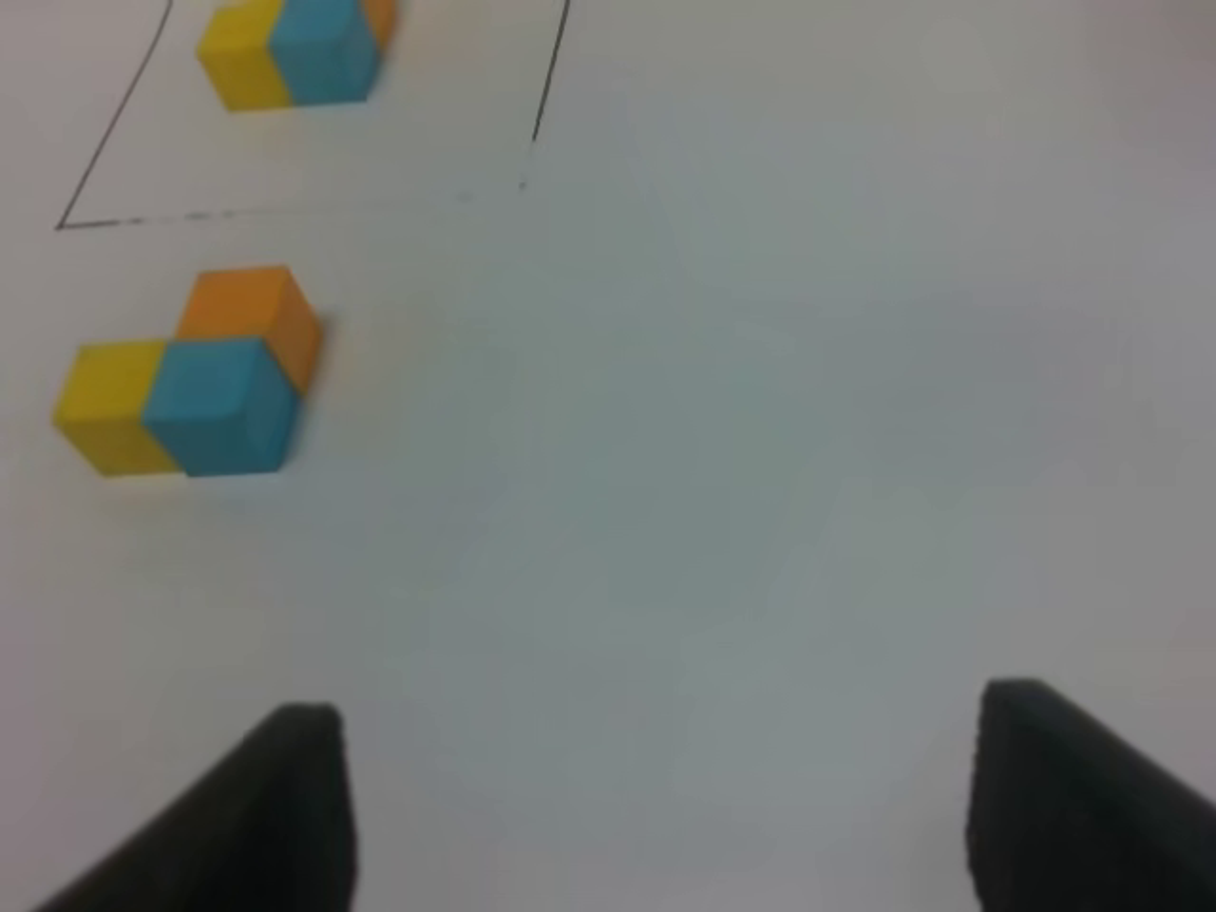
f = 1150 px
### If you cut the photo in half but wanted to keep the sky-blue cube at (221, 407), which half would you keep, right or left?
left

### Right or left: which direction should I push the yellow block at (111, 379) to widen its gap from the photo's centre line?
left

